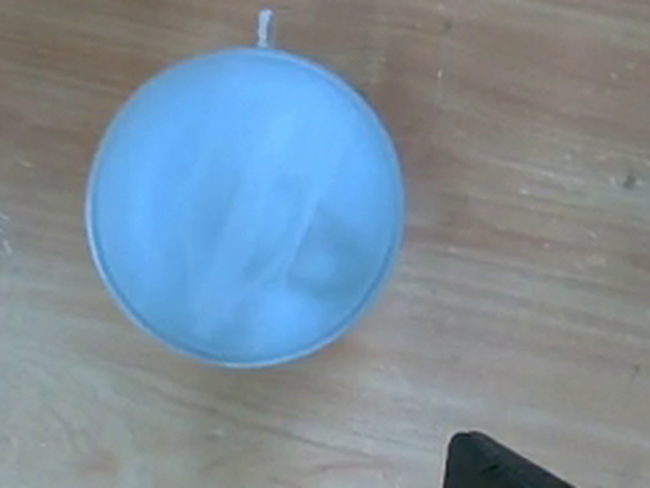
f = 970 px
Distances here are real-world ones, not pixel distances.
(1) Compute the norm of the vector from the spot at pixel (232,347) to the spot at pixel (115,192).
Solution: 0.042 m
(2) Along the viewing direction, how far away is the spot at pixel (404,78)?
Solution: 0.281 m
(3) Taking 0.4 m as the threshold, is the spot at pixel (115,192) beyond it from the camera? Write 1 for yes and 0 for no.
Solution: 0
